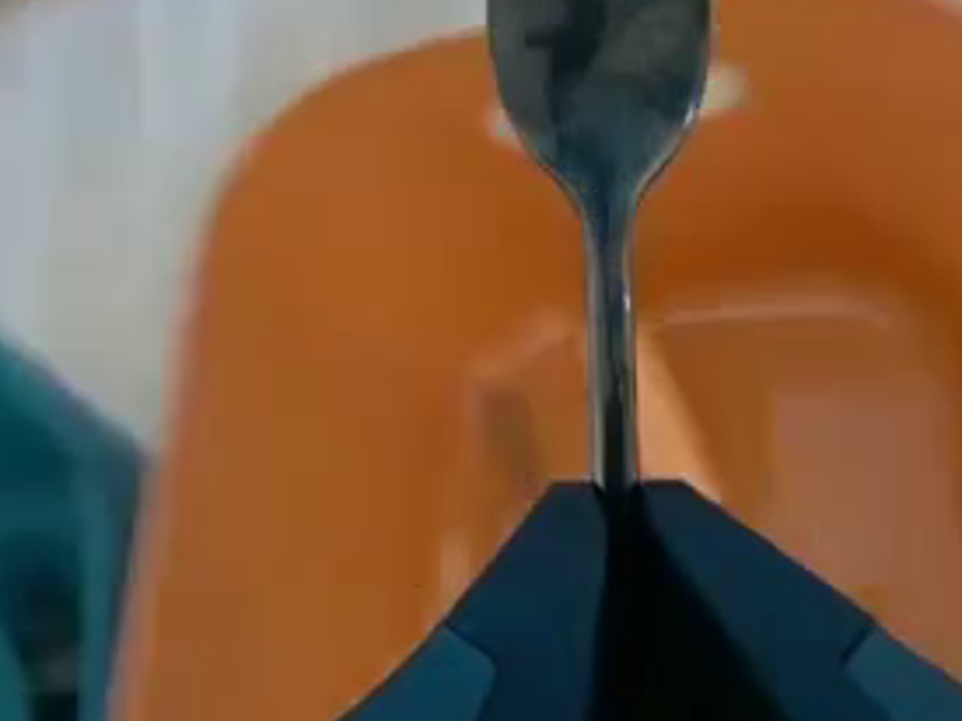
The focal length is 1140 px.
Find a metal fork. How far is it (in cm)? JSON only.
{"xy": [592, 36], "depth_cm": 10.9}
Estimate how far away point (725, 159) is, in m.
0.287
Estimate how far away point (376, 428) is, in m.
0.311
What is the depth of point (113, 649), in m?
0.298
